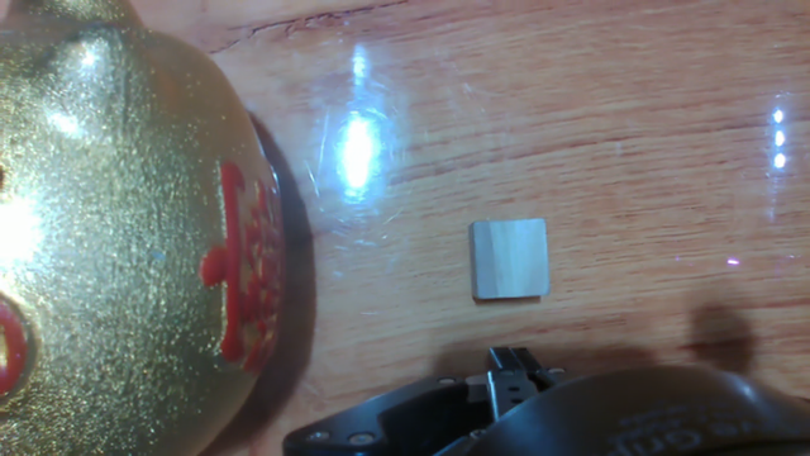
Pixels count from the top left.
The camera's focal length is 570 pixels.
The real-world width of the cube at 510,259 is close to 1.1 inches.
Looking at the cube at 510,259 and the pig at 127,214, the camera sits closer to the pig.
